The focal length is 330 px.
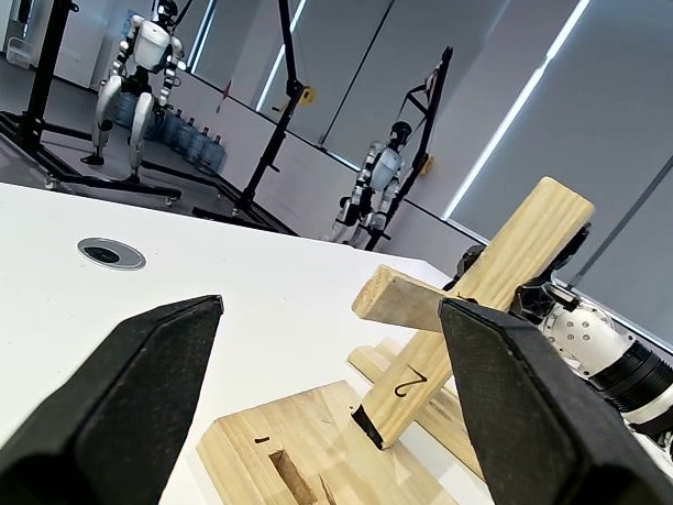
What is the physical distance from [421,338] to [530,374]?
21.1 centimetres

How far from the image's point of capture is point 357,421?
0.853 ft

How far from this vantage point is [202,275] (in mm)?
397

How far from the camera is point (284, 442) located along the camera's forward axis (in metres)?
0.209

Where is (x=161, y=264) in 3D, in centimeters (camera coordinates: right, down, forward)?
(-19.5, 1.4, 37.4)

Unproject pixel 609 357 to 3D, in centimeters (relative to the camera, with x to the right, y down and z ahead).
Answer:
(24.6, 9.4, 29.3)

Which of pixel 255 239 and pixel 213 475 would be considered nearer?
pixel 213 475

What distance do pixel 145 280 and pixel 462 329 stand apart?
33.5 cm

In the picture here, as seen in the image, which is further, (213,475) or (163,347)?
(213,475)

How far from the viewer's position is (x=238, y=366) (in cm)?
28.7

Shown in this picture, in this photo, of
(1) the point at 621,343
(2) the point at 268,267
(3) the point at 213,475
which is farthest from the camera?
(2) the point at 268,267

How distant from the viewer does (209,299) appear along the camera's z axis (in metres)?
0.093

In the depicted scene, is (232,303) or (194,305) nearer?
(194,305)

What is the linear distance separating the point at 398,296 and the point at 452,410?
0.852 feet

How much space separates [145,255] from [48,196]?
0.128 m

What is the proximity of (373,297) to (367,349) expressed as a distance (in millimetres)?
229

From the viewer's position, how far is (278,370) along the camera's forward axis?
30.9 centimetres

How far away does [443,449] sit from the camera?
32.4 cm

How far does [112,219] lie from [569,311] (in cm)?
50.0

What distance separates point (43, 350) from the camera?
0.211 m

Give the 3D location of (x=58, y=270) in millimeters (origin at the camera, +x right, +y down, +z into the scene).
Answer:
(-235, 15, 284)

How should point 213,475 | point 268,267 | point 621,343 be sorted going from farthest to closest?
1. point 268,267
2. point 621,343
3. point 213,475

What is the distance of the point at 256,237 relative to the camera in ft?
2.048
